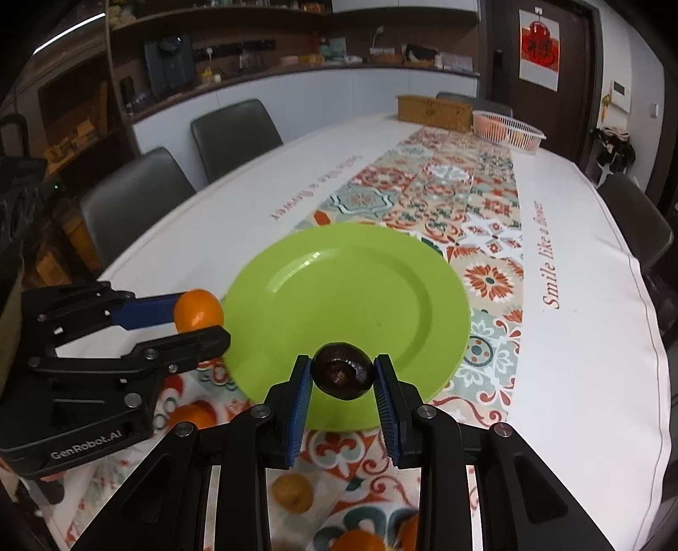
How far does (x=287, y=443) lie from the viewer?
0.071 m

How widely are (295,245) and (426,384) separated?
196 mm

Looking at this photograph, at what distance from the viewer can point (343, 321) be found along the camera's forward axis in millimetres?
226

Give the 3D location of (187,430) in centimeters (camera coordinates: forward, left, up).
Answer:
(6.4, 5.0, -4.4)

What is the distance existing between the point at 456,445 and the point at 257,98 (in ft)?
4.511

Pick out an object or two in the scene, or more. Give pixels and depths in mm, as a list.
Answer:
- small orange fruit (293,491): 122 mm
- mandarin (198,310): 130 mm
- dark round fruit (342,371): 112 mm

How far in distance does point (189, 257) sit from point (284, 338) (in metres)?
0.213

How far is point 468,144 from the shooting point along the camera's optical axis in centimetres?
58.6

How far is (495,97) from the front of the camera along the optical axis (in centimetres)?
137.0

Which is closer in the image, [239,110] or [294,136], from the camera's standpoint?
[239,110]

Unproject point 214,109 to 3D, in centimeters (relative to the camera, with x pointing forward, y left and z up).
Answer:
(79.2, 53.6, 75.5)

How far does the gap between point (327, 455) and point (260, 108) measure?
123.8 centimetres

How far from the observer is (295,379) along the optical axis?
10.0 centimetres

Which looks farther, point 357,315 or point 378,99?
point 378,99

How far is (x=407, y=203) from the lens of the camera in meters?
0.363

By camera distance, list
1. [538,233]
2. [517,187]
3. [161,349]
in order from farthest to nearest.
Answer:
[517,187] → [538,233] → [161,349]

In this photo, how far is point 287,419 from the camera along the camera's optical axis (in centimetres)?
7.8

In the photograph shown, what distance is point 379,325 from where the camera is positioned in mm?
220
